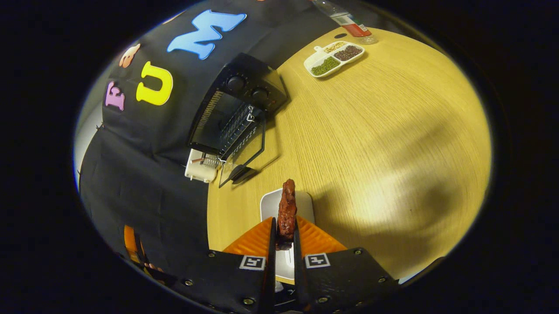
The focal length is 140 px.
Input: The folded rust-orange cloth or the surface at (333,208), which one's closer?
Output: Not in frame
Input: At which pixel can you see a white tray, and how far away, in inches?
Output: (305,205), 6.9 inches
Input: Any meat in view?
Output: Yes
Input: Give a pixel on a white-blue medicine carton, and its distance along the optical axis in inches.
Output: No white-blue medicine carton visible
